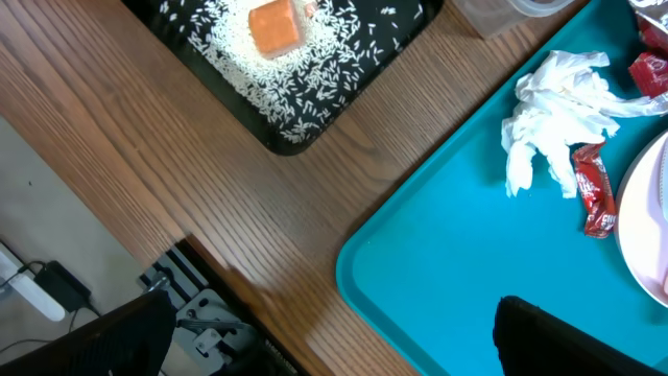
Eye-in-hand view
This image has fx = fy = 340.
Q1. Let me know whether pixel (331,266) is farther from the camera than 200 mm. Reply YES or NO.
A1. YES

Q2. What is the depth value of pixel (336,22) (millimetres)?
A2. Roughly 292 mm

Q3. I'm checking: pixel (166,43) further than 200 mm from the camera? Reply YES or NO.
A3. YES

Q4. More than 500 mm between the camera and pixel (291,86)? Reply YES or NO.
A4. NO

